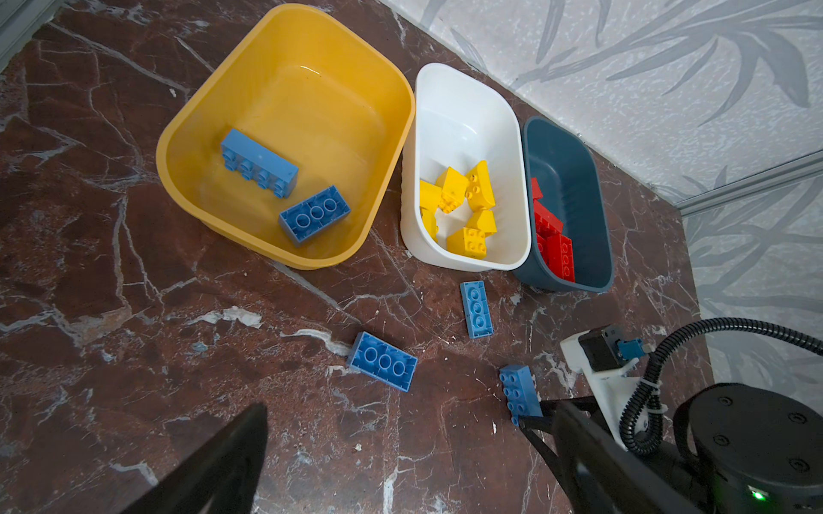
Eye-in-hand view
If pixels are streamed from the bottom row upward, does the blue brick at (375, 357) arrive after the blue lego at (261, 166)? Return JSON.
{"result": "no"}
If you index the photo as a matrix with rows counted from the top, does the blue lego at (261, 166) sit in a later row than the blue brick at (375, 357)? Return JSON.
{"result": "no"}
